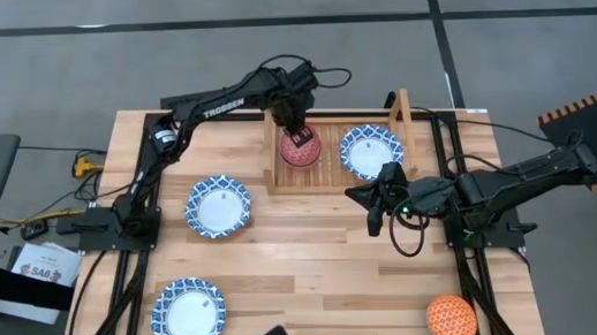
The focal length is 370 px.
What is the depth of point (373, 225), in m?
0.69
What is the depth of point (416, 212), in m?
0.72
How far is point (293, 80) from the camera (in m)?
0.84
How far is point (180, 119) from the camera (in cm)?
74.3
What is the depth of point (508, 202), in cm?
84.0
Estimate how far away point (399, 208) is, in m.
0.73
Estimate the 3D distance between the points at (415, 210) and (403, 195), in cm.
3.7
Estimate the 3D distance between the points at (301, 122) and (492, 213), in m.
0.51
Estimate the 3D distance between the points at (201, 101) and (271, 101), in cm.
15.2
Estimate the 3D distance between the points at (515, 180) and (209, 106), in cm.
60.9
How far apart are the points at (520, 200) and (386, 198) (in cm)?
33.5
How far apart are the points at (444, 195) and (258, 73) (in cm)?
45.5
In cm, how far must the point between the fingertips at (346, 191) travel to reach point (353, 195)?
2.7
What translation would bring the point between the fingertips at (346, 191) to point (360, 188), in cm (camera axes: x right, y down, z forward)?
2.8, -0.8, -1.4
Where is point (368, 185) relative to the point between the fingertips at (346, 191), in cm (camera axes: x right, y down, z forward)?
4.4, -1.4, -2.1
